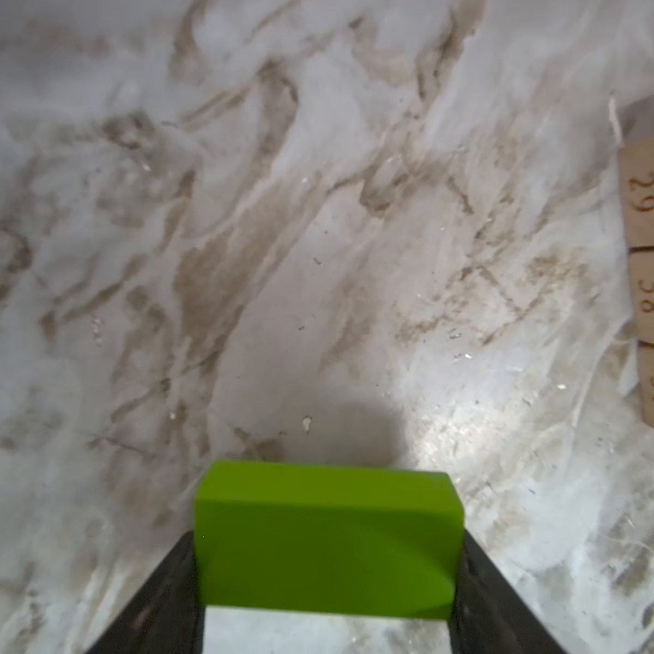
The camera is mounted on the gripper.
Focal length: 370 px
Q1. What would the green block at (319, 539) measure tip to tip? Roughly is fine.
A1. about 6 cm

Q2. Range to the green block at (319, 539)? Roughly is fine.
A2. about 8 cm

